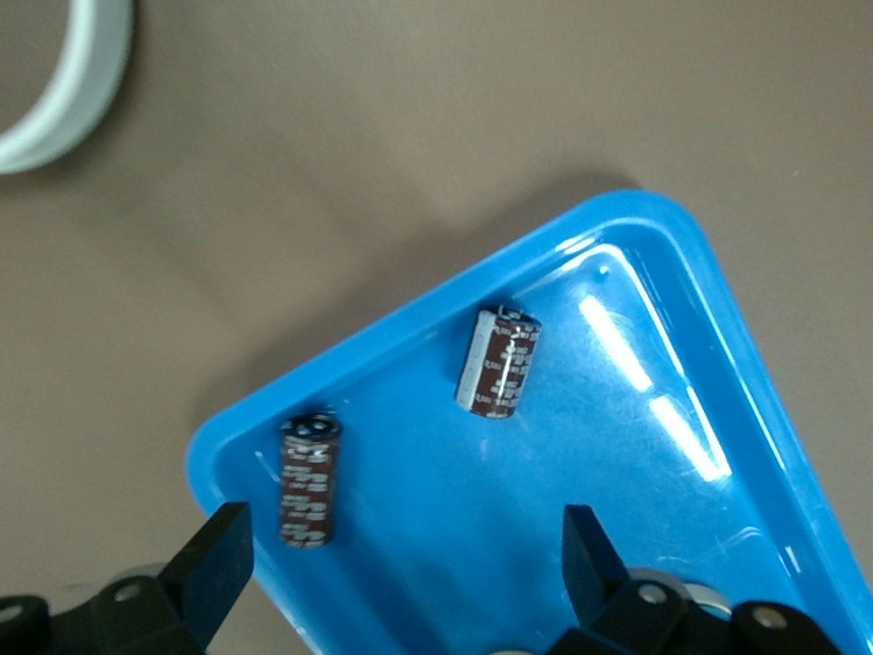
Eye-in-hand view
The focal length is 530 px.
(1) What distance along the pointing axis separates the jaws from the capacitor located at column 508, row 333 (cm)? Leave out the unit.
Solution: 7.0
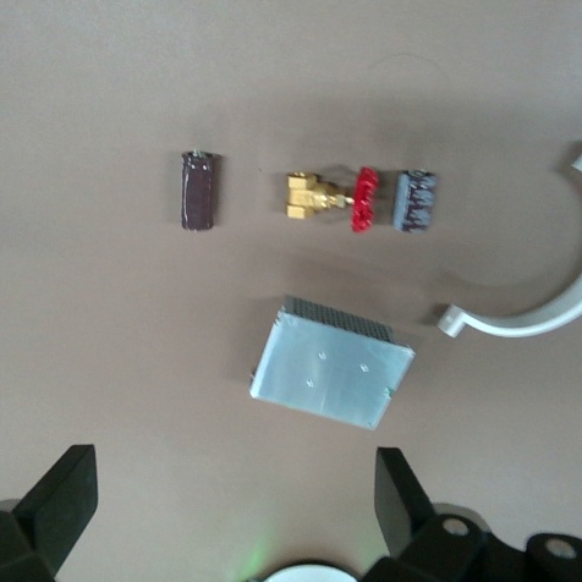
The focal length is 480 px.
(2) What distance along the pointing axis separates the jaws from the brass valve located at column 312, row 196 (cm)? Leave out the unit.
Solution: 23.5
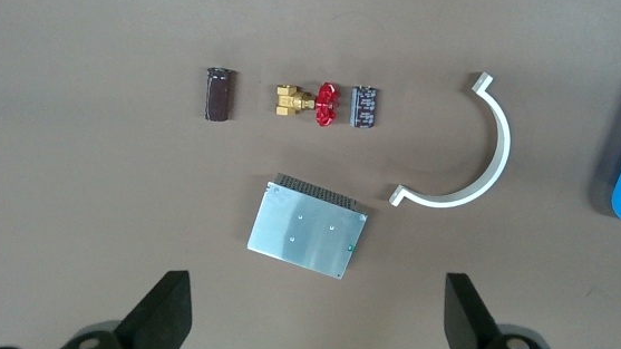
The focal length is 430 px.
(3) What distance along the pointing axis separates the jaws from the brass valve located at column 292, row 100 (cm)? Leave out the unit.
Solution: 36.0
